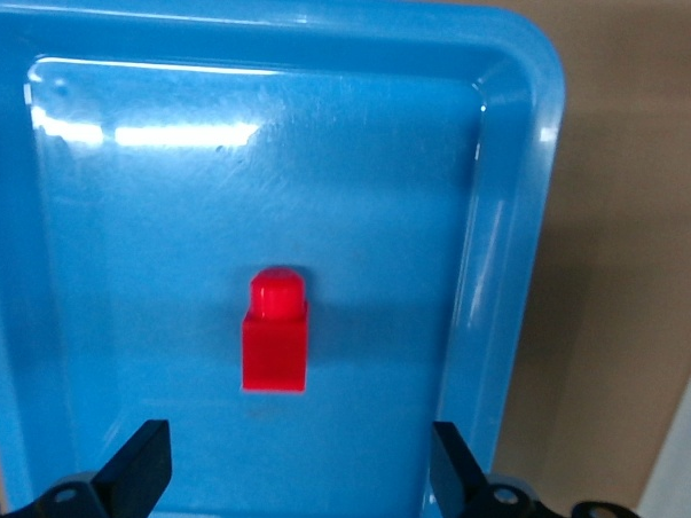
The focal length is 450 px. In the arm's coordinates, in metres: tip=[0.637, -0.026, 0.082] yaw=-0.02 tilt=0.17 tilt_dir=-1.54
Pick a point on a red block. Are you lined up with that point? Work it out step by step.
Red block: pixel (275, 332)
Going straight down, the gripper lands at: (305, 377)
Gap right in the picture ≈ -0.013 m
Gap up in the picture ≈ 0.024 m
Picture right, in the arm's axes = (cos(yaw), sin(yaw)) = (cos(-0.02), sin(-0.02)) = (1.000, -0.020)
Picture up, in the arm's axes = (-sin(yaw), cos(yaw)) = (0.020, 1.000)
Move = gap right · picture right + gap up · picture up = -0.013 · (1.000, -0.020) + 0.024 · (0.020, 1.000) = (-0.013, 0.024) m
Target = tip + move = (0.637, -0.026) + (-0.013, 0.024) = (0.624, -0.002) m
Distance to move = √((-0.013)² + 0.024²) = 0.027 m
Lined up (within 0.02 m)? 0.027 ≥ 0.02, so no
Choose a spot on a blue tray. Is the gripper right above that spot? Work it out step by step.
Blue tray: pixel (508, 229)
Going straight down, the gripper lands at: (305, 377)
Gap right in the picture ≈ 0.096 m
Gap up in the picture ≈ 0.071 m
Picture right, in the arm's axes = (cos(yaw), sin(yaw)) = (cos(-0.02), sin(-0.02)) = (1.000, -0.020)
Picture up, in the arm's axes = (-sin(yaw), cos(yaw)) = (0.020, 1.000)
Move = gap right · picture right + gap up · picture up = 0.096 · (1.000, -0.020) + 0.071 · (0.020, 1.000) = (0.097, 0.069) m
Target = tip + move = (0.637, -0.026) + (0.097, 0.069) = (0.734, 0.043) m
Distance to move = √(0.097² + 0.069²) = 0.119 m
Lined up (within 0.02 m)? 0.119 ≥ 0.02, so no
